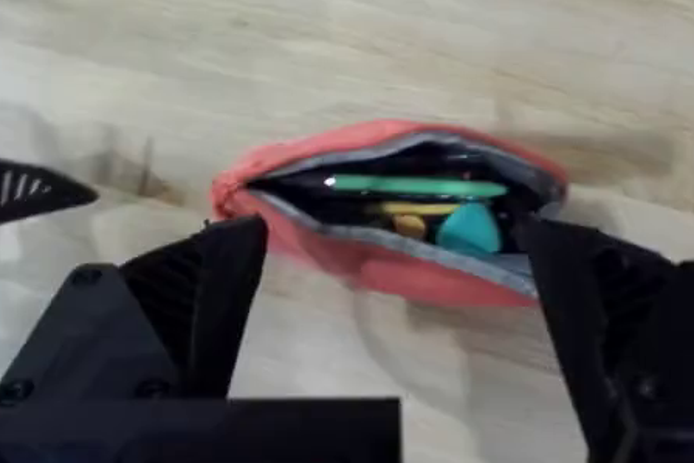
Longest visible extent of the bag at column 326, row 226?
About 18.0 cm
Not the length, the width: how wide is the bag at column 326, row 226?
About 10.5 cm
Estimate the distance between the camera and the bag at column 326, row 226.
About 32.6 cm
